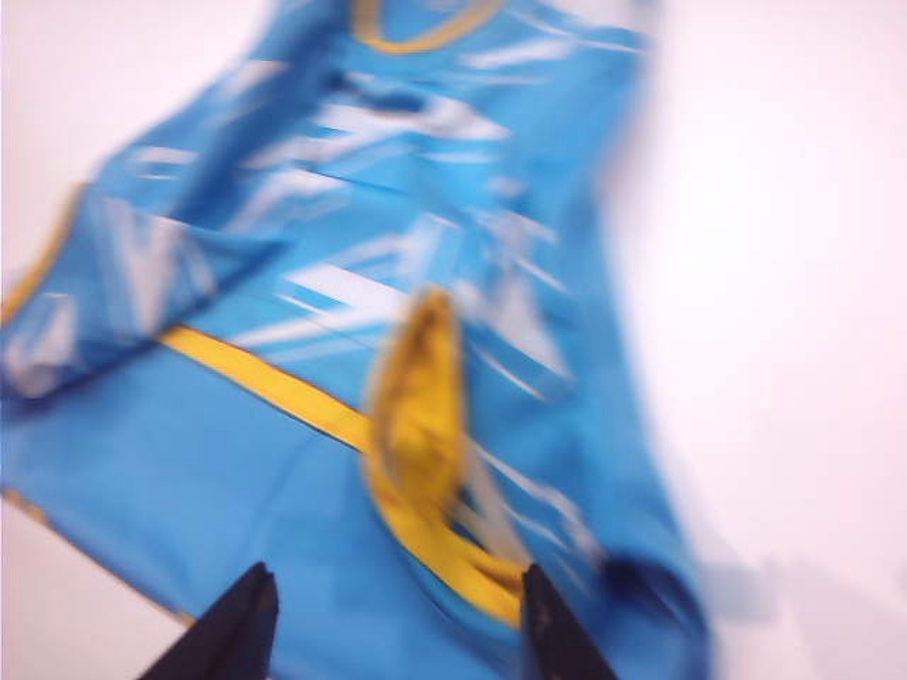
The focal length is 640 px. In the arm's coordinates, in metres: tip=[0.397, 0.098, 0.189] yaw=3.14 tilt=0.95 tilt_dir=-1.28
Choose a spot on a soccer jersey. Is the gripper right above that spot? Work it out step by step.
Soccer jersey: at (199, 497)
Spot straight below the gripper: (601, 581)
Gap right in the picture ≈ -0.197 m
Gap up in the picture ≈ 0.034 m
Picture right, in the arm's axes = (cos(yaw), sin(yaw)) = (cos(3.14), sin(3.14)) = (-1.000, 0.002)
Picture up, in the arm's axes = (-sin(yaw), cos(yaw)) = (-0.002, -1.000)
Move = gap right × picture right + gap up × picture up = -0.197 × (-1.000, 0.002) + 0.034 × (-0.002, -1.000) = (0.197, -0.034) m
Target = tip + move = (0.397, 0.098) + (0.197, -0.034) = (0.594, 0.064) m
Distance to move = √(0.197² + (-0.034)²) = 0.200 m
Lined up (within 0.02 m)? 0.200 ≥ 0.02, so no
